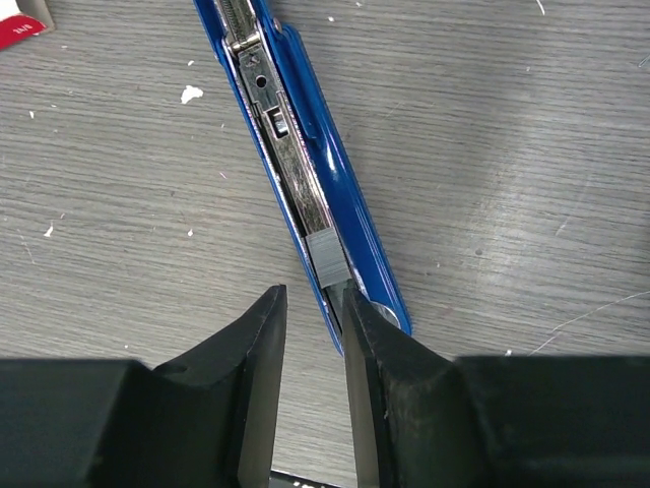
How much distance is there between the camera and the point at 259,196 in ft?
0.596

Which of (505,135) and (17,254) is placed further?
(17,254)

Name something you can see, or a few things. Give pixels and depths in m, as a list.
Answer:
- blue stapler (340, 183): 0.166 m

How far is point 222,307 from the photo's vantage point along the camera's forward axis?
0.655ft

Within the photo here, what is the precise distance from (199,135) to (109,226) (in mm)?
68

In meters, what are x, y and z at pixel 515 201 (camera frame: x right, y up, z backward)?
(0.081, 0.019, -0.164)

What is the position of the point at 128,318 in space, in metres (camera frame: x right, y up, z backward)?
(-0.102, -0.037, -0.211)

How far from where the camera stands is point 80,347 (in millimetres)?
221

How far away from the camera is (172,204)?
190 mm

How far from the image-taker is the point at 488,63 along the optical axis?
153 mm

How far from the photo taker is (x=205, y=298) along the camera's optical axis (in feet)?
0.655

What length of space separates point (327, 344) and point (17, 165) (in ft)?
0.587

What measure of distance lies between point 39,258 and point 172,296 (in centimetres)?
7.7

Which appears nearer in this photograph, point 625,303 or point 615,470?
point 615,470

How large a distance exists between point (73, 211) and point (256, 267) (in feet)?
0.323

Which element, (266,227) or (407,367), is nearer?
(407,367)

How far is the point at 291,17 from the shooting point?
16.0 centimetres

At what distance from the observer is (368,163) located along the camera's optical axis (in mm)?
170
